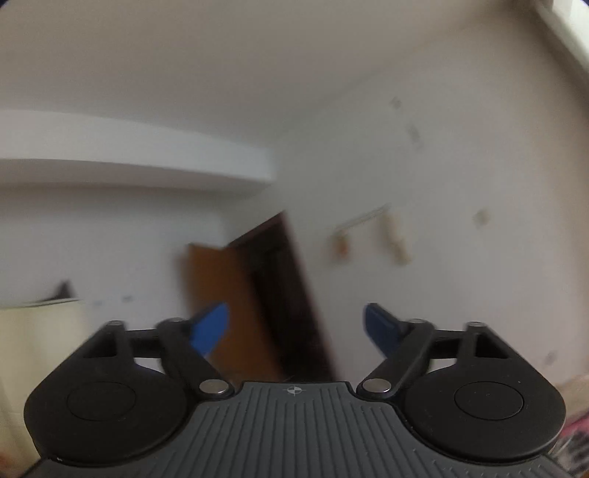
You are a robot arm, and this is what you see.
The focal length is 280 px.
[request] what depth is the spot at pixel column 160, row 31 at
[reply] 0.89 meters
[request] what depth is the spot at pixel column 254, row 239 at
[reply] 2.48 meters
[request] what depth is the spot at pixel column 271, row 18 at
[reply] 1.04 meters
